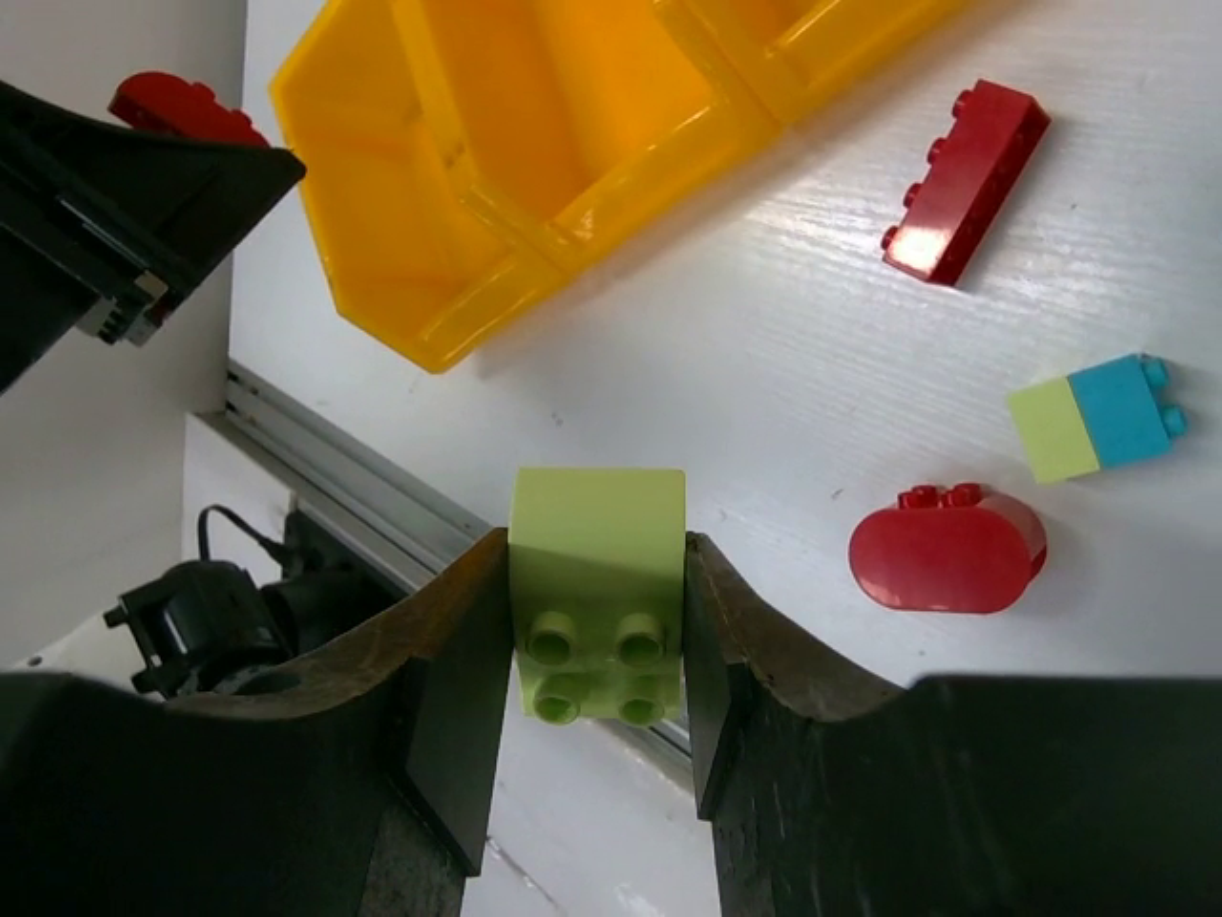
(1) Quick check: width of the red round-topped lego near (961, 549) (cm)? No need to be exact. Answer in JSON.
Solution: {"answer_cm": 4}
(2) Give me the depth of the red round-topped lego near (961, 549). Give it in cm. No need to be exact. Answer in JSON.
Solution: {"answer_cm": 26}
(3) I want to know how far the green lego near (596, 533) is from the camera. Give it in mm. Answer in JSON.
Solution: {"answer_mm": 133}
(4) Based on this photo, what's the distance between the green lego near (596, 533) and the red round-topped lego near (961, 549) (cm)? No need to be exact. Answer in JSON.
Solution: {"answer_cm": 18}
